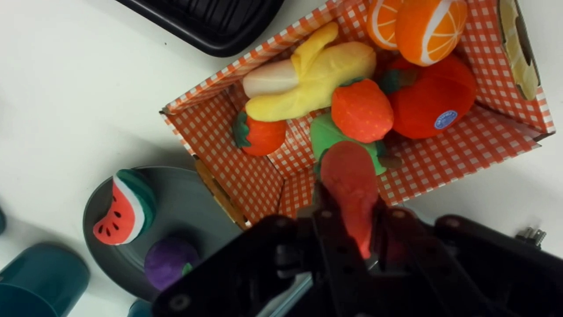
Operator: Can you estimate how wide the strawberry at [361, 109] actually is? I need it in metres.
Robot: My estimate is 0.049 metres.
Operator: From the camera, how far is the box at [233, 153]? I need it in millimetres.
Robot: 328 millimetres or so.
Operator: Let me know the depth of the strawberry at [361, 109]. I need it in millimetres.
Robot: 264 millimetres from the camera.
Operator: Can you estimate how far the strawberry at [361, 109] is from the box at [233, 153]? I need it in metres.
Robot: My estimate is 0.136 metres.
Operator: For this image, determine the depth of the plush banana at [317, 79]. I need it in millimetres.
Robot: Roughly 285 millimetres from the viewpoint.
